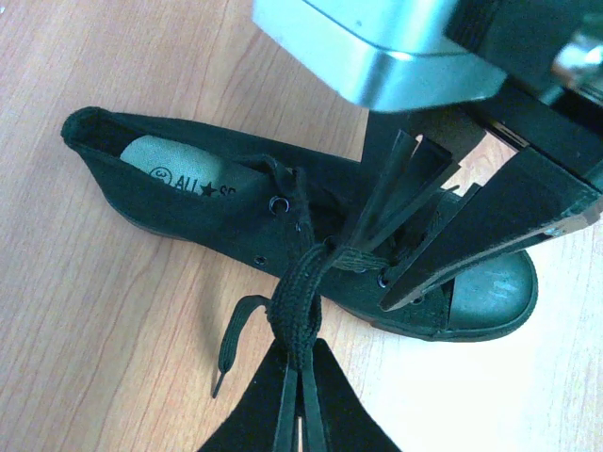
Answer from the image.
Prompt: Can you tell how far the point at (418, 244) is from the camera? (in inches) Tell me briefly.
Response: 7.1 in, roughly.

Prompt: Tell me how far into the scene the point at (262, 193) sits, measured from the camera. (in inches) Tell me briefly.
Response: Somewhere near 6.7 in.

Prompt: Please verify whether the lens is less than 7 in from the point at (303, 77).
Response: No.

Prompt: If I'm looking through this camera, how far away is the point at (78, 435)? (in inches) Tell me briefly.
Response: The depth is 7.9 in.

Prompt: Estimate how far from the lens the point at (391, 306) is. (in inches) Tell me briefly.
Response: Looks like 5.7 in.

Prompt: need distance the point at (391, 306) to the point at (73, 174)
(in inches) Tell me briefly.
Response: The distance is about 8.1 in.

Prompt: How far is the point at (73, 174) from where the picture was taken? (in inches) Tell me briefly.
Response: Somewhere near 9.0 in.

